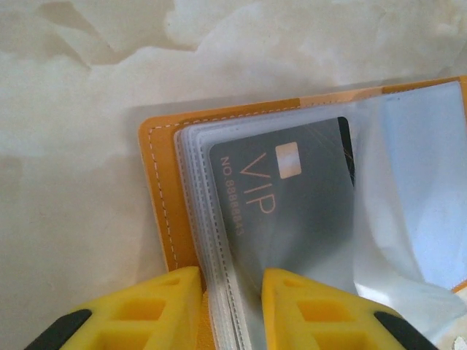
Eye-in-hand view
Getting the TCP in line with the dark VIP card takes 1.7 cm right and 2.9 cm up.
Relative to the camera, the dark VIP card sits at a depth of 9.5 cm.
